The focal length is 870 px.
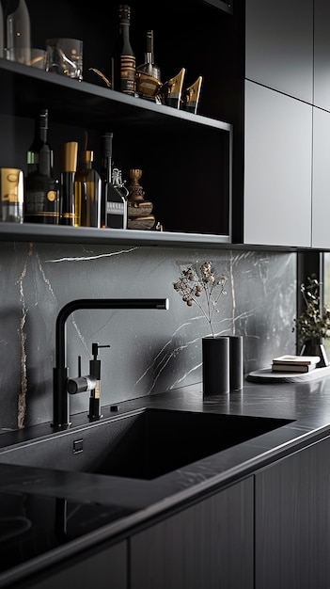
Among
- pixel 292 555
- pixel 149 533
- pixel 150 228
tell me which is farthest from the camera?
pixel 150 228

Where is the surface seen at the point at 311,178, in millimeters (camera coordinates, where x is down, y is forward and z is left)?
(-417, 3119, -526)

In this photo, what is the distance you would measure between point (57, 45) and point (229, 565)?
1.23 metres

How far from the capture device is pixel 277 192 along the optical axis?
2.86 m

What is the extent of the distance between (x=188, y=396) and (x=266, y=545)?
888mm

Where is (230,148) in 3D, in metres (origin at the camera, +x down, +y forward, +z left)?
(-0.44, 2.62, -0.20)

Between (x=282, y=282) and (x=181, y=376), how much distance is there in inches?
36.6

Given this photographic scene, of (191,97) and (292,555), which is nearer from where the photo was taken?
(292,555)

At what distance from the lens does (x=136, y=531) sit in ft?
4.93

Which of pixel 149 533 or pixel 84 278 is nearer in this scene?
pixel 149 533

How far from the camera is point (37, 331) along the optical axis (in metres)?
2.35

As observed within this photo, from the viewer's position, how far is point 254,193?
2.71 metres

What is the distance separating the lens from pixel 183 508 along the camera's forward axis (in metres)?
1.66

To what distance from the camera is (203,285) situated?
3096 millimetres

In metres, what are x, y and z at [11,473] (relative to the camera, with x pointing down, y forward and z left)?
(0.37, 1.79, 0.31)

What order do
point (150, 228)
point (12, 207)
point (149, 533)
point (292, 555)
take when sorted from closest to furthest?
point (149, 533)
point (12, 207)
point (292, 555)
point (150, 228)

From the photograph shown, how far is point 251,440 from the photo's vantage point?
2.09 meters

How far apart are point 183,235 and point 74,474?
85 cm

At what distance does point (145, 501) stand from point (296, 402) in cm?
126

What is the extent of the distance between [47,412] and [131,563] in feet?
3.14

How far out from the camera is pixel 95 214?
209 centimetres

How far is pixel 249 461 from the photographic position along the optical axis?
190cm

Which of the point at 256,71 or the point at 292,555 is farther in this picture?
the point at 256,71
